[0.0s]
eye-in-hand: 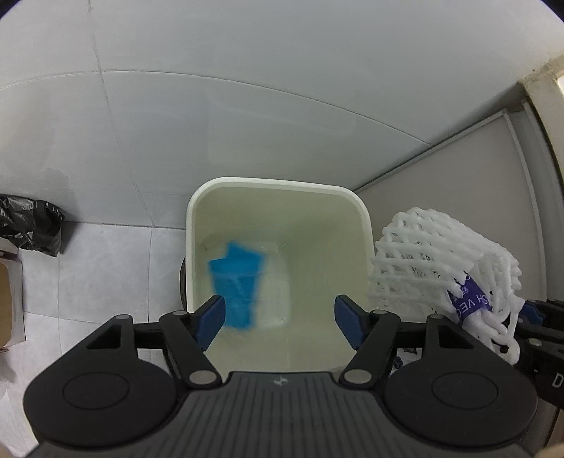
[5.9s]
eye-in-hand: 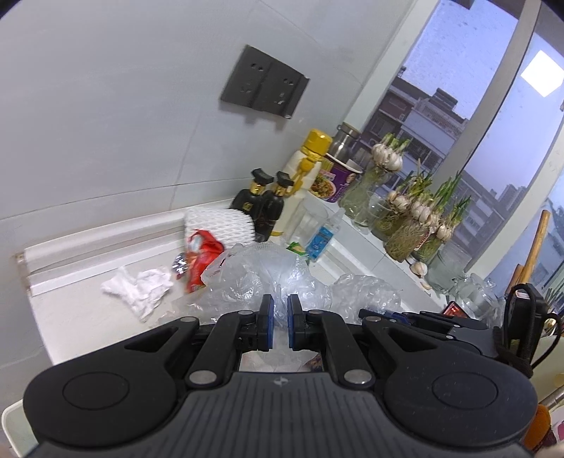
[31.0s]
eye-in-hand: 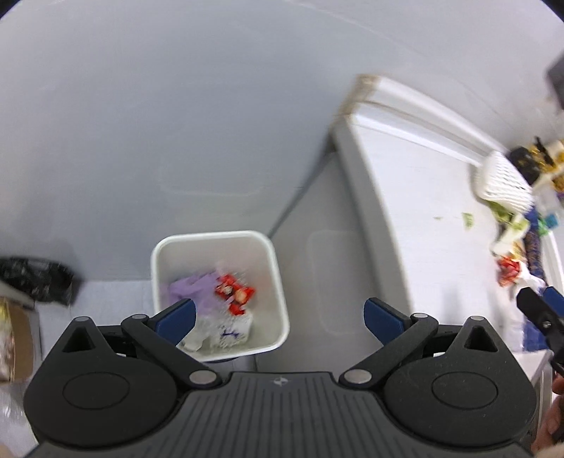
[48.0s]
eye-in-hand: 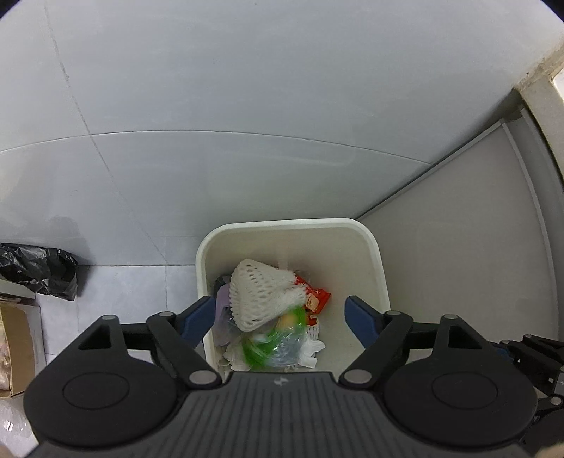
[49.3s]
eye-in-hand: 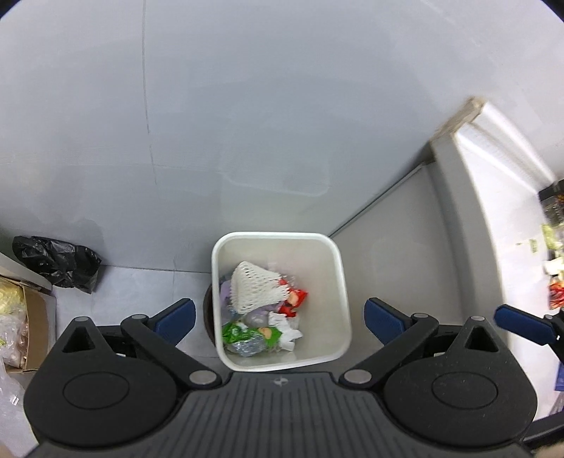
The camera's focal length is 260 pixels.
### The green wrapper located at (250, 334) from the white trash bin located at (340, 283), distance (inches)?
7.4

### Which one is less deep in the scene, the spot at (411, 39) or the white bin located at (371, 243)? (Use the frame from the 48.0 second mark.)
spot at (411, 39)

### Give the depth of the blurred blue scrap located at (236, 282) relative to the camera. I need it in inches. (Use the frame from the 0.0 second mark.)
14.9

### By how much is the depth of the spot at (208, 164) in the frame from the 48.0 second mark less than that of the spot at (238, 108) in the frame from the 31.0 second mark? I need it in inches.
1.3

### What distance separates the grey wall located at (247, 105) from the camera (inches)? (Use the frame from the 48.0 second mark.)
5.9

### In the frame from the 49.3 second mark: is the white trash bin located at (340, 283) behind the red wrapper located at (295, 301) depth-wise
No

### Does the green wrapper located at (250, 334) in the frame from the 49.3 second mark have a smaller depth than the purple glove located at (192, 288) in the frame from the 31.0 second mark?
Yes

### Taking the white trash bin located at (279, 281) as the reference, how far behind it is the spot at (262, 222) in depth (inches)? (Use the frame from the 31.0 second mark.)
3.0

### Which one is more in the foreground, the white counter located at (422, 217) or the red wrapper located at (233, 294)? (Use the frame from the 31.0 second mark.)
white counter

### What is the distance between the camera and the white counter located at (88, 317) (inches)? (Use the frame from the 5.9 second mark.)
9.4

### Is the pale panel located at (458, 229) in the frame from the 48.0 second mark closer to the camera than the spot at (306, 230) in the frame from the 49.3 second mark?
Yes

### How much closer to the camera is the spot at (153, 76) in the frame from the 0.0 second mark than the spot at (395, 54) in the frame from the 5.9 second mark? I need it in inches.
14.2

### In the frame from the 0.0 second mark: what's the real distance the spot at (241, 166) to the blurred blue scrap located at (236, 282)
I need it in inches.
6.8

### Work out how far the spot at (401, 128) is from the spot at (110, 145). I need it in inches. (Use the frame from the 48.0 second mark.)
9.2

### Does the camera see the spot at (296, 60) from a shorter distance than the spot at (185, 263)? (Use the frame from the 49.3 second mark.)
Yes

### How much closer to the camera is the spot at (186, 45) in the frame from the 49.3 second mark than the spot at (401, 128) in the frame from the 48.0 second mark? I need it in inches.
1.6

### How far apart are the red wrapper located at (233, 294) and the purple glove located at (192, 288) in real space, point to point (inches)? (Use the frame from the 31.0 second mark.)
3.5

